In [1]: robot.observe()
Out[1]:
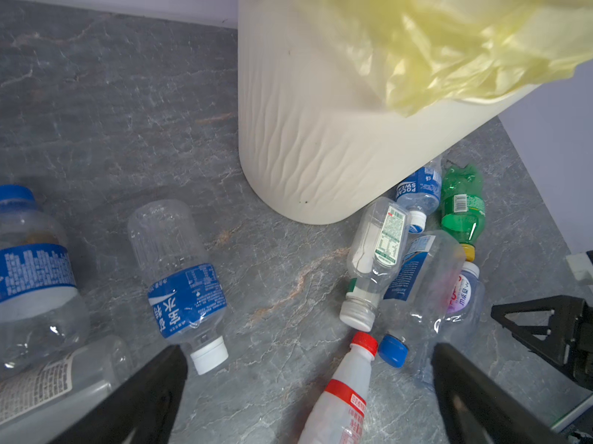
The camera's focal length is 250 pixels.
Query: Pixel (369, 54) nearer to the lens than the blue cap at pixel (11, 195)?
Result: Yep.
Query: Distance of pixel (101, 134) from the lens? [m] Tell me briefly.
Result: 0.324 meters.
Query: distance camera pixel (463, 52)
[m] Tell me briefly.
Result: About 0.104 meters.
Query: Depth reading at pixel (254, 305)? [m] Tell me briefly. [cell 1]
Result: The camera is 0.306 meters from pixel (254, 305).
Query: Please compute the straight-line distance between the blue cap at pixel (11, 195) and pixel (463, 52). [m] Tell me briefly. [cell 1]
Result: Close to 0.369 meters.
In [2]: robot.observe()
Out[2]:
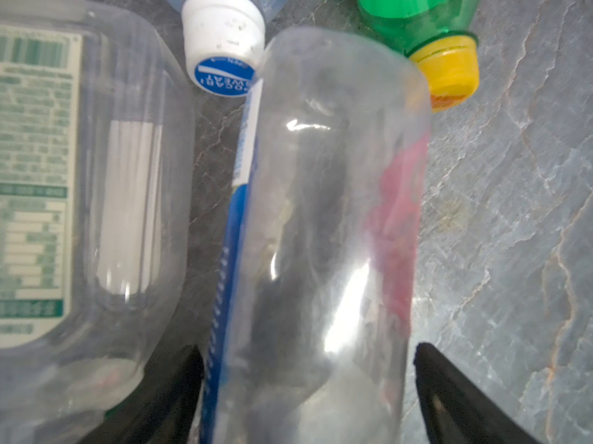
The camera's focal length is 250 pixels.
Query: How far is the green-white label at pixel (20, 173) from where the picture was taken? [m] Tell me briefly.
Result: Close to 0.065 meters.
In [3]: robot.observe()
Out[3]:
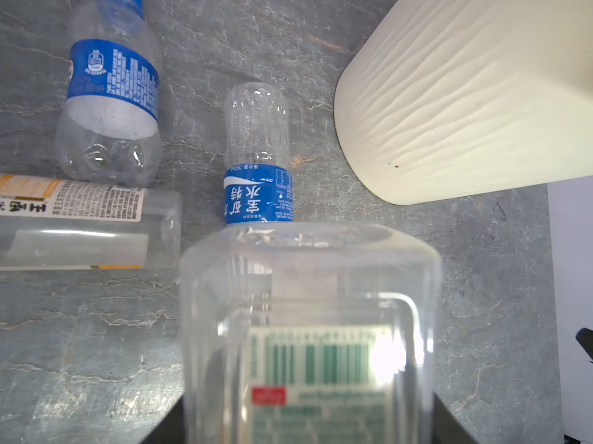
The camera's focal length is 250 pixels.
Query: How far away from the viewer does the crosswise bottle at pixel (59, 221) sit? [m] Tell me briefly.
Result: Looks like 0.156 meters.
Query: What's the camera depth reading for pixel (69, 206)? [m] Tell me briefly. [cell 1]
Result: Pixel (69, 206) sits about 0.288 meters away.
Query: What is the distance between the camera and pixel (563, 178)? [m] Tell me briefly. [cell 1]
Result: It's about 0.518 meters away.
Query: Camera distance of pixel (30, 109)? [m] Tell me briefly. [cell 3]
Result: 0.202 meters, roughly.
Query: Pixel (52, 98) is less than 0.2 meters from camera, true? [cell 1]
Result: Nope.
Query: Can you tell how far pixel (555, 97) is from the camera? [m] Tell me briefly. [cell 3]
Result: 0.150 meters, roughly.
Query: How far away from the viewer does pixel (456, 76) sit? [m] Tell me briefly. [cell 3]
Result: The camera is 0.186 meters from pixel (456, 76).
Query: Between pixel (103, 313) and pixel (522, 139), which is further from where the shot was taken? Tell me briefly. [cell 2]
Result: Pixel (522, 139) is farther.
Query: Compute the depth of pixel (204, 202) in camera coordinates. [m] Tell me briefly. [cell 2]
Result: Close to 0.128 meters.
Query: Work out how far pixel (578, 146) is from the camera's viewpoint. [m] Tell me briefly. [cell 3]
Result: It's roughly 0.165 meters from the lens.
